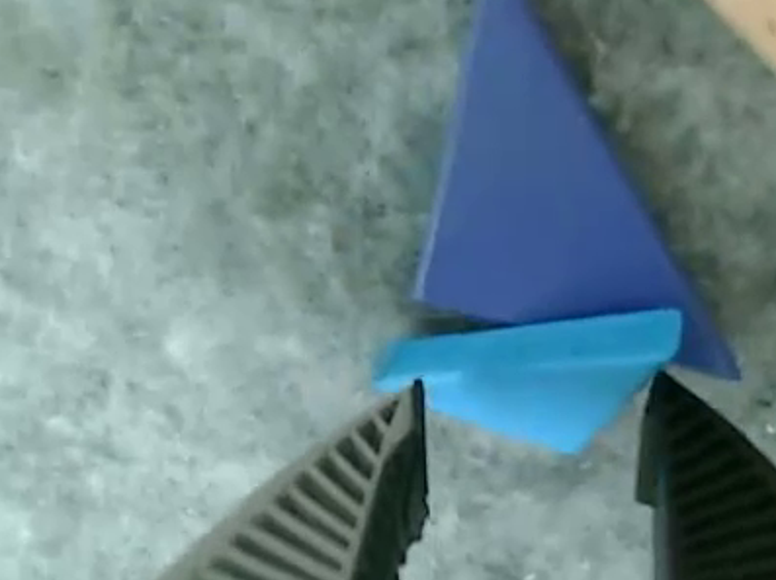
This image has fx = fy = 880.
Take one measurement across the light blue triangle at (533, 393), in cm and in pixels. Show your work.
Actual size ≈ 1.8 cm
Endpoints: (526, 327), (539, 443)
Size in pixels = √((539 − 526)² + (443 − 327)²) = 117 px
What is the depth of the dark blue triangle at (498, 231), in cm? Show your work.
Actual size ≈ 3.2 cm
Endpoints: (418, 278), (616, 163)
Size in pixels = √((616 − 418)² + (278 − 163)²) = 229 px
Distance = focal length × actual size / size in pixels = 880 × 3.2 / 229 = 12.3 cm
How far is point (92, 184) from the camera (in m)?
0.132
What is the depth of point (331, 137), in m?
0.127
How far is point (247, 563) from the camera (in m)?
0.090
